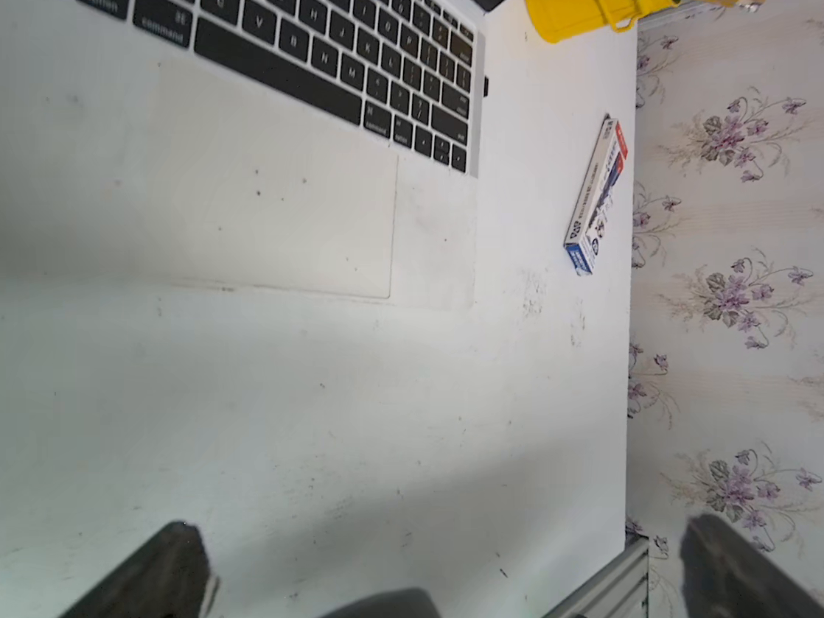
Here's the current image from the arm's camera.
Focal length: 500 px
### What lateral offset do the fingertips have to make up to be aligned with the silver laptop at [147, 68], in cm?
Left: 11.9 centimeters.

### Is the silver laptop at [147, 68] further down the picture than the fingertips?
No.

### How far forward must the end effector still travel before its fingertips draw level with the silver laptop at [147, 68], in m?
About 0.146 meters.

